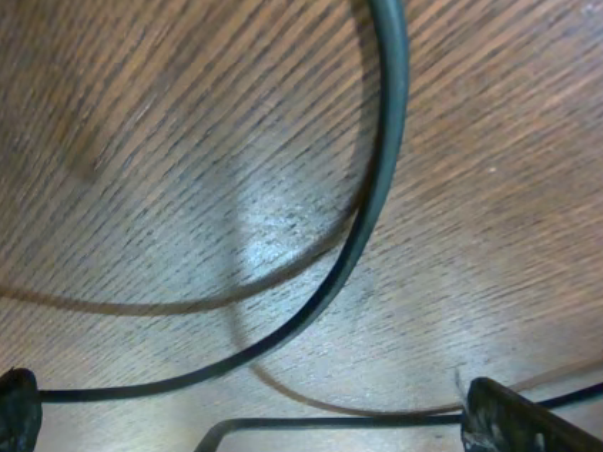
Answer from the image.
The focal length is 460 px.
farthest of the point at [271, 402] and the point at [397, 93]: point at [271, 402]
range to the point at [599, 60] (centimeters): 6.9
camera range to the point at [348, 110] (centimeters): 7.5
